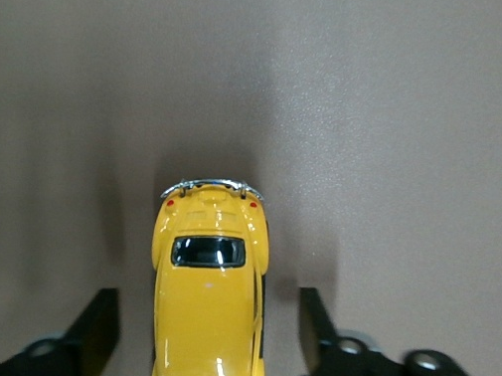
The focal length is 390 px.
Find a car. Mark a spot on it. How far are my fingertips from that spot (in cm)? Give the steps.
Where the fingertips would meet: pixel (208, 302), depth ≈ 16.4 cm
Car: pixel (211, 239), depth ≈ 12.2 cm
Forward = object depth − fingertip depth = 12.2 − 16.4 = -4.2 cm
Right of the fingertips ≈ 0.4 cm
Down from the fingertips ≈ -3.6 cm
Distance = √(forward² + right² + down²) = √((-4.2)² + 0.4² + (-3.6)²) = 5.5 cm
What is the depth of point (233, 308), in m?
0.119
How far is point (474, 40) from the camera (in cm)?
14.3
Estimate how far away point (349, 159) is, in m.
0.148
